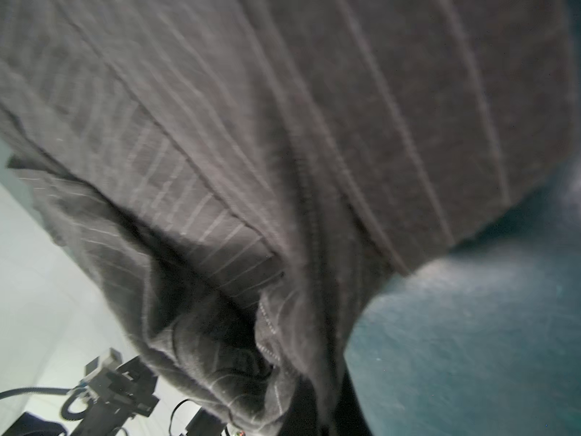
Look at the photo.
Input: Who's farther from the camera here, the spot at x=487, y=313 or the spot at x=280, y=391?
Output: spot at x=280, y=391
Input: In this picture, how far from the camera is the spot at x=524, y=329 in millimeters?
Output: 78
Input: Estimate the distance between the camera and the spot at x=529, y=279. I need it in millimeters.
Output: 69
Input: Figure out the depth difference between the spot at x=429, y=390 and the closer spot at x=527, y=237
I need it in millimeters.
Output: 62
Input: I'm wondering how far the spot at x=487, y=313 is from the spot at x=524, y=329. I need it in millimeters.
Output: 12
